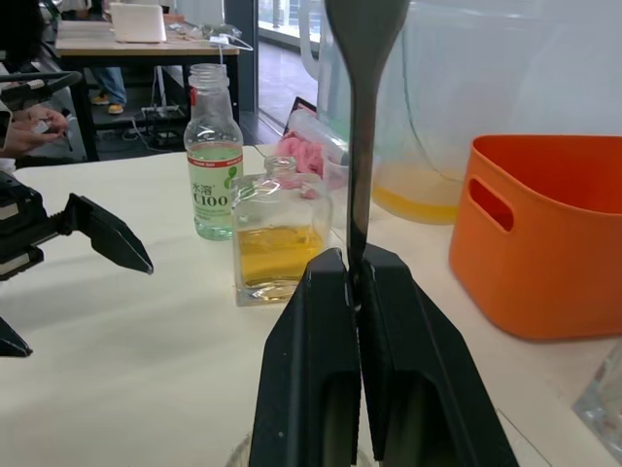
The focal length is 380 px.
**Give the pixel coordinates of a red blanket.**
I can't find the red blanket in this picture.

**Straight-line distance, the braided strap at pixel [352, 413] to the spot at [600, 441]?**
This image doesn't seem to have a braided strap in it.

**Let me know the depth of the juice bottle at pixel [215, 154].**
41.2 cm from the camera.

